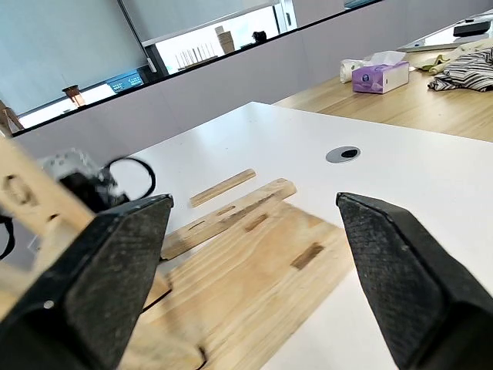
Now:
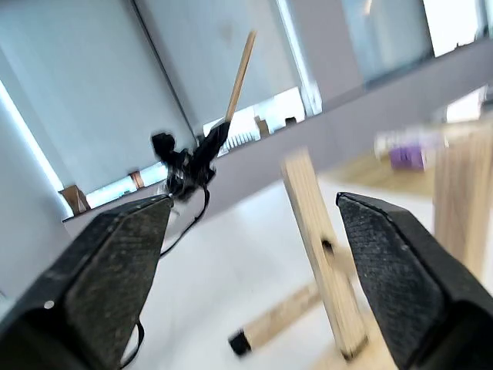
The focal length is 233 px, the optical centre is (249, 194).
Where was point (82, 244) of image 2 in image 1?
on the gripper
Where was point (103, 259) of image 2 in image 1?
on the gripper
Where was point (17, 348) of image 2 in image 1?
on the gripper
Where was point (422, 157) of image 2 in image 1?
[383, 80]
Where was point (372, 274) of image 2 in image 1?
on the gripper
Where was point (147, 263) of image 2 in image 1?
on the gripper
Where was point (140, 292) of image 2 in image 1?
on the gripper
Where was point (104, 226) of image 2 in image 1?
on the gripper
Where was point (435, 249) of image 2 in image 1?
on the gripper
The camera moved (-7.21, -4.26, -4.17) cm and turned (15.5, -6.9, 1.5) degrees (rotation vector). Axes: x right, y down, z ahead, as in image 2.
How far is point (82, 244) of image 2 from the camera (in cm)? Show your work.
Same point in image 1: it moves with the camera, so can't triangulate
Depth ≈ 6.0 cm
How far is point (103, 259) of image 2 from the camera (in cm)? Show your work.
Same point in image 1: it moves with the camera, so can't triangulate
Depth ≈ 5.9 cm
